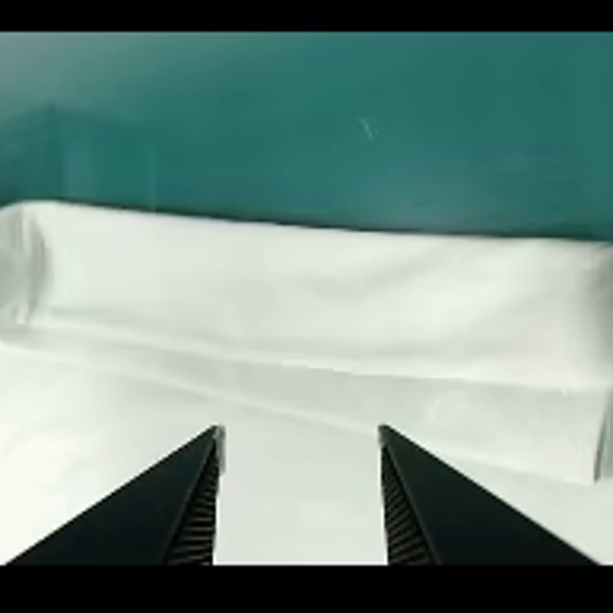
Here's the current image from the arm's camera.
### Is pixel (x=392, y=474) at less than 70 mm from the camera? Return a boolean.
false

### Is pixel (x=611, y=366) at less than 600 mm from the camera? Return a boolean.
true

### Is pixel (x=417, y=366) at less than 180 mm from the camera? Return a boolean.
false

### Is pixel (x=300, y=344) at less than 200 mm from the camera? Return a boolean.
false

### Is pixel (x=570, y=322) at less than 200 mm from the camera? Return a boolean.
false

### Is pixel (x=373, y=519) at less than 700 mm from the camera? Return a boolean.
true

